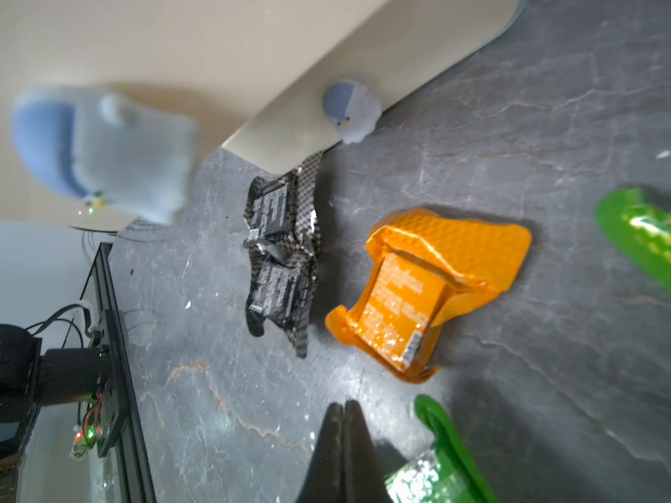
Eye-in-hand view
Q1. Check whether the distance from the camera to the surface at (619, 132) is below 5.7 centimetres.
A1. No.

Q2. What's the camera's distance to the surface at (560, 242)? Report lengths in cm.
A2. The depth is 10.5 centimetres.

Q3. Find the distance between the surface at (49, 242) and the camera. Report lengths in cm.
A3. Approximately 55.4 centimetres.

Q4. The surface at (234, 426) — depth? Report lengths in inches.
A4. I'd say 8.2 inches.

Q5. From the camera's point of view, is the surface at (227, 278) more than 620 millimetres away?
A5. No.

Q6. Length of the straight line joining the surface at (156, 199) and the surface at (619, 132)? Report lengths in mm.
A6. Looks like 153 millimetres.

